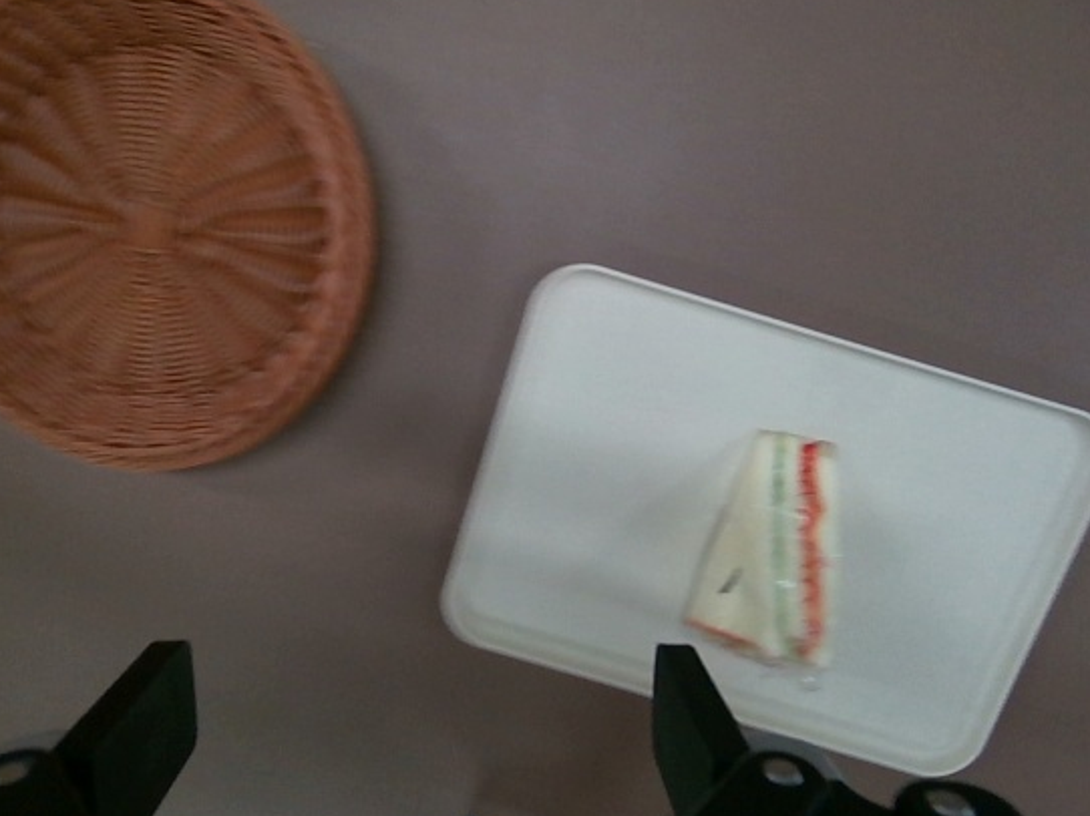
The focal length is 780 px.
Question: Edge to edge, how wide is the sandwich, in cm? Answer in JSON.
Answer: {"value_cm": 8.0}

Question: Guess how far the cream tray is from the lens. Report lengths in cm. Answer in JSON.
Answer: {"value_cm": 50.8}

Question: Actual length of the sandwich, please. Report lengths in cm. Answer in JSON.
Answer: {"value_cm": 15.4}

